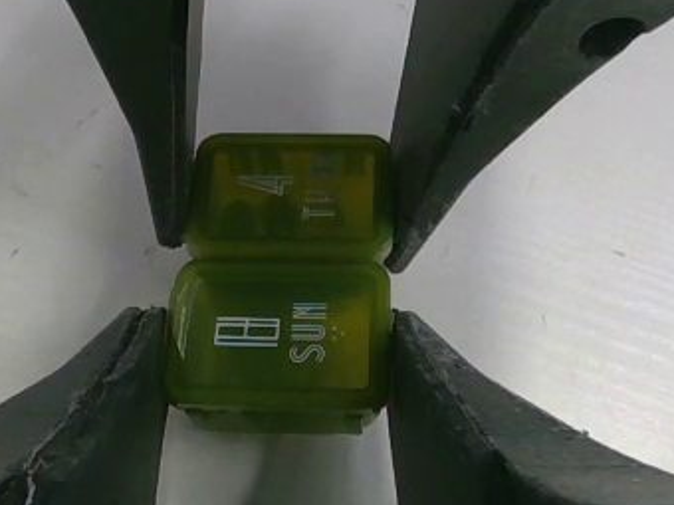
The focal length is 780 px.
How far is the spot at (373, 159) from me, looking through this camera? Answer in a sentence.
In camera coordinates, the spot at (373, 159) has a depth of 15.4 cm.
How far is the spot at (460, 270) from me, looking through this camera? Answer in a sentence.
In camera coordinates, the spot at (460, 270) has a depth of 17.8 cm.
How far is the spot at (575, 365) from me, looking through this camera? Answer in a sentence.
In camera coordinates, the spot at (575, 365) has a depth of 17.1 cm.
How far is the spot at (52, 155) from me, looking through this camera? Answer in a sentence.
In camera coordinates, the spot at (52, 155) has a depth of 18.1 cm.
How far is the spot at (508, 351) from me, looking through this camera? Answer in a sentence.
In camera coordinates, the spot at (508, 351) has a depth of 17.0 cm.
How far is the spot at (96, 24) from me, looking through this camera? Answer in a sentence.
In camera coordinates, the spot at (96, 24) has a depth of 10.3 cm.
